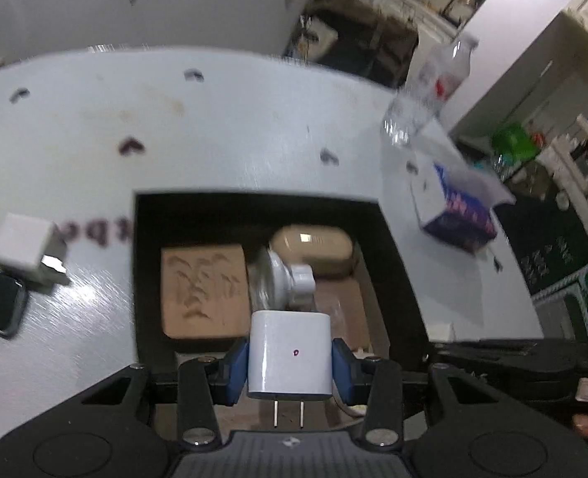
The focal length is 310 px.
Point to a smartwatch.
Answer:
(4, 303)

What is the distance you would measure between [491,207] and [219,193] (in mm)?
372

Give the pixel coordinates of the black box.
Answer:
(143, 261)

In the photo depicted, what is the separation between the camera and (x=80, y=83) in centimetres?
29.7

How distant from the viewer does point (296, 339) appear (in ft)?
0.438

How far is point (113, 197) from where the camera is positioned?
0.241m

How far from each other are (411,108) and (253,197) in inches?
13.87

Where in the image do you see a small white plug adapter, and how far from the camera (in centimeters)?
(288,354), 12.8 centimeters

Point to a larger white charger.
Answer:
[25,244]

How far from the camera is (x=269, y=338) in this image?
13.2cm

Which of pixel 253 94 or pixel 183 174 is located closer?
pixel 183 174

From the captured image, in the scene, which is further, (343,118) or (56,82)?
(343,118)

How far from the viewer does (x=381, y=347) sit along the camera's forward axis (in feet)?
0.790

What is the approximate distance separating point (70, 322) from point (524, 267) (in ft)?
5.506

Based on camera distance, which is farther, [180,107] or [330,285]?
[180,107]

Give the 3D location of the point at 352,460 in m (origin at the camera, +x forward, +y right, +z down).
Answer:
(0.049, 0.012, 0.043)

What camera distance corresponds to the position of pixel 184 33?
32.44 inches

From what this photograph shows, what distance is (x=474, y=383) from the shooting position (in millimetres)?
75

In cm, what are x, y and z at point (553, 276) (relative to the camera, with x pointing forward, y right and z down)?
(106.5, 121.4, 13.2)

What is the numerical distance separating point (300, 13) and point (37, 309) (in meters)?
1.134

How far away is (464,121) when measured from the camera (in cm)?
147.1
